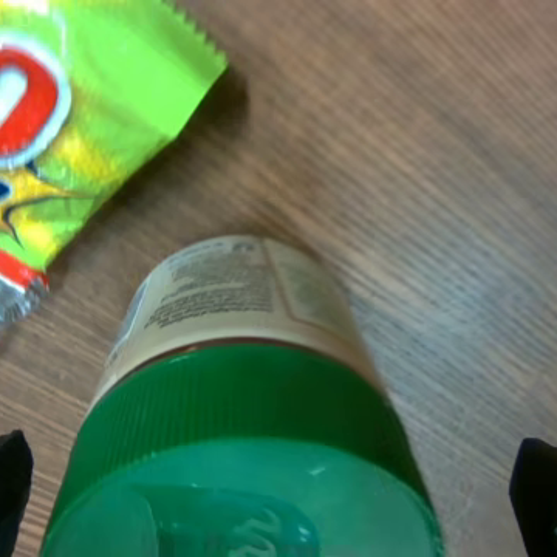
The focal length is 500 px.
> Robot: what's my move to the green lid at 239,392 in my own frame, on all axes? Measure in mm. A rough figure will do. Reply in plain English.
Looks like 5 millimetres to the left, 23 millimetres up and 9 millimetres back.
